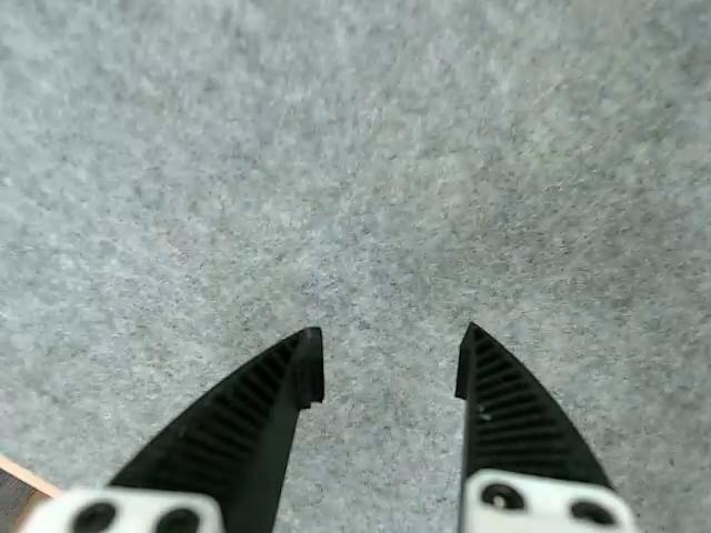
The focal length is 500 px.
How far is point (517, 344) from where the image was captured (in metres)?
0.185

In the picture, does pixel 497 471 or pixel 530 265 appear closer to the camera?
pixel 497 471

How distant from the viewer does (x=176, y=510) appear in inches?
2.85

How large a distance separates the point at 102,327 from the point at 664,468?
234 millimetres

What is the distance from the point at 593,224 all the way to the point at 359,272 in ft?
0.254

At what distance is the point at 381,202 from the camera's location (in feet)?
0.520

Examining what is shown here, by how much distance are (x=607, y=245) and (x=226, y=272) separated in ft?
0.415

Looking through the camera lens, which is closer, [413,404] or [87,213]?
[87,213]

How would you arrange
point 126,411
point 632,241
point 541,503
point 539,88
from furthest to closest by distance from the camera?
point 126,411 > point 632,241 > point 539,88 > point 541,503

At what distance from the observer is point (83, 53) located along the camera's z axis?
0.449 feet

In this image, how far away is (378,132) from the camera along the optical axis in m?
0.148

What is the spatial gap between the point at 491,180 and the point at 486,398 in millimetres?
79

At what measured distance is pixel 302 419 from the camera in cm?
19.8

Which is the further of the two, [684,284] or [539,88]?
[684,284]

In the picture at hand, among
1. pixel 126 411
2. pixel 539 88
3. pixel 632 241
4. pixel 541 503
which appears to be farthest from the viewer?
pixel 126 411

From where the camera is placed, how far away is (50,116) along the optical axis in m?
0.144

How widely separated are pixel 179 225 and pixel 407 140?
75 millimetres

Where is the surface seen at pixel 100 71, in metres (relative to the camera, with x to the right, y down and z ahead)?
(-0.066, -0.052, 0.139)

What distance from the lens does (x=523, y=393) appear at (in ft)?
0.329

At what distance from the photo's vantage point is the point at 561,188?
158mm

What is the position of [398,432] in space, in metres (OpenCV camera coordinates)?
(0.022, 0.068, 0.202)

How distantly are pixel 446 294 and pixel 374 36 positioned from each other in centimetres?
8.6

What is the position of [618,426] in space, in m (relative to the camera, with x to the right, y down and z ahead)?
(0.111, 0.067, 0.205)
